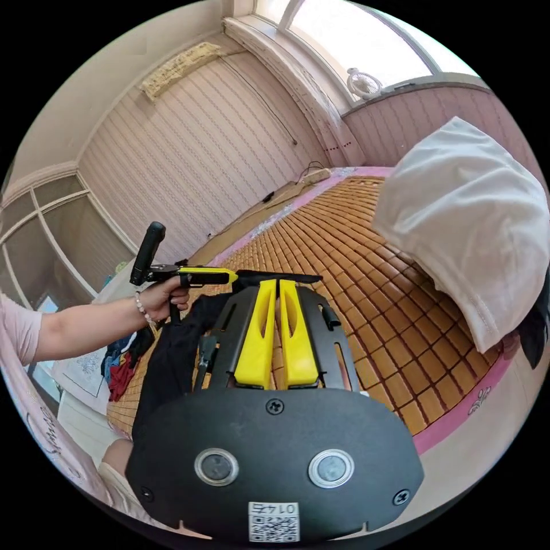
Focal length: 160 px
Prompt: Would you say pixel (236, 366) lies more than 2 inches from where the camera is? (yes/no)
Response: yes

Prompt: Range to pixel (328, 411)? Report lengths in inches.
Response: 1.6 inches

Prompt: Pixel (239, 397) is how far from the camera? Report lengths in inches.
Response: 1.8 inches

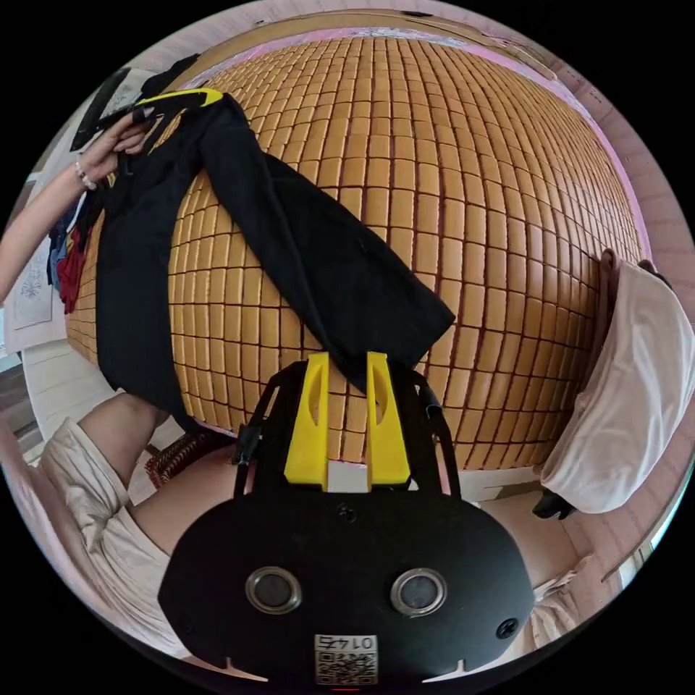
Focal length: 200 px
Prompt: Would you say pixel (350, 368) lies more than 10 inches from where the camera is? (yes/no)
Response: no

Prompt: Range to pixel (424, 286)? Report lengths in inches.
Response: 6.8 inches

Prompt: Pixel (413, 520) is how far from the camera? Report lengths in inches.
Response: 1.6 inches

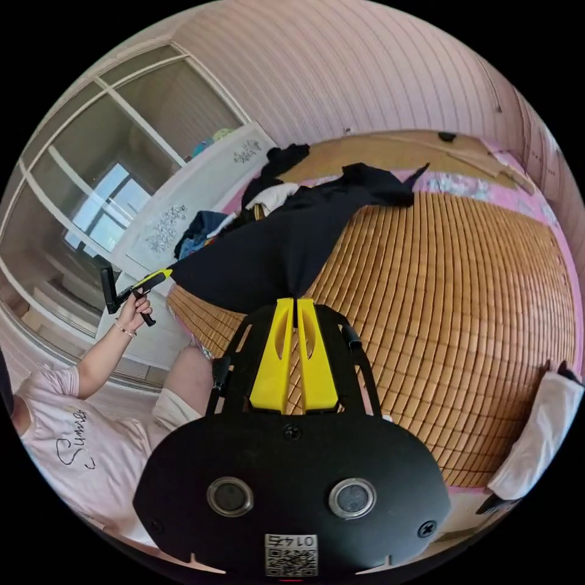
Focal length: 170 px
Prompt: Would you say pixel (259, 423) lies more than 1 inch from where the camera is? (yes/no)
Response: yes

Prompt: Range to pixel (339, 429)? Report lengths in inches.
Response: 1.7 inches

Prompt: Pixel (230, 426) is how far from the camera? Report lengths in inches.
Response: 1.8 inches

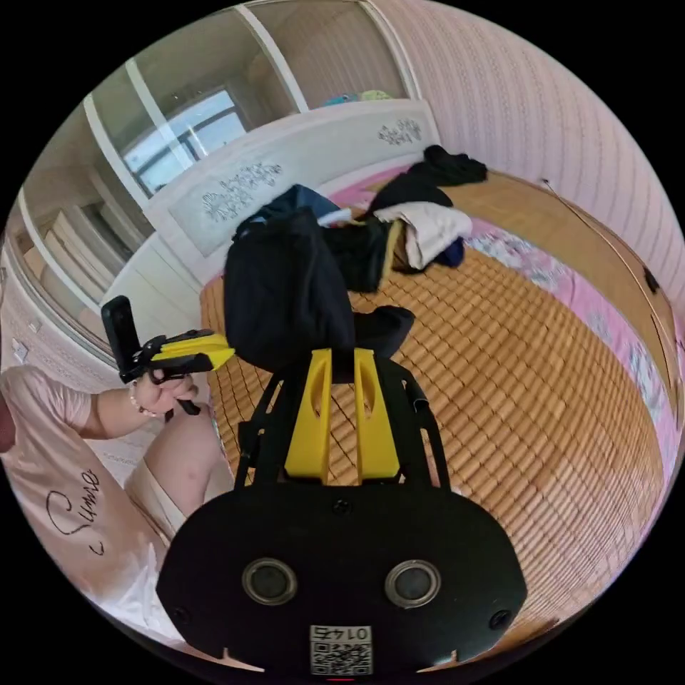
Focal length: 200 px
Prompt: Would you say pixel (241, 387) lies more than 30 inches from where the camera is? (yes/no)
Response: no

Prompt: Range to pixel (384, 221)? Report lengths in inches.
Response: 16.8 inches

Prompt: Pixel (437, 333) is how far from the camera? Report lengths in inches.
Response: 13.8 inches

